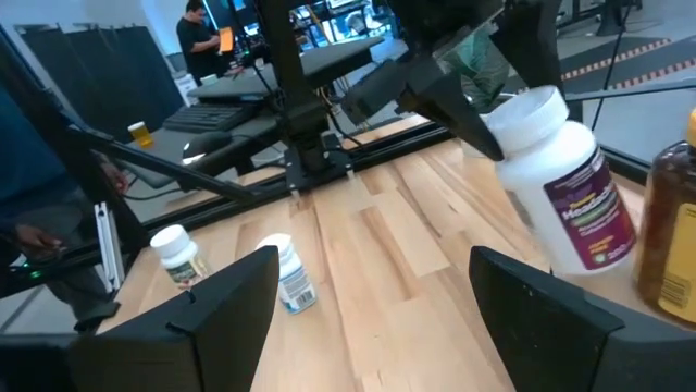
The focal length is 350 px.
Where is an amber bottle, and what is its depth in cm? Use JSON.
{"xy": [666, 262], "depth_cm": 23.7}
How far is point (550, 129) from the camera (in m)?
0.21
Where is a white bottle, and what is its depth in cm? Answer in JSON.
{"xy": [555, 175], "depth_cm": 21.8}
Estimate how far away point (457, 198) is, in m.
0.50
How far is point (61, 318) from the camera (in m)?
2.04
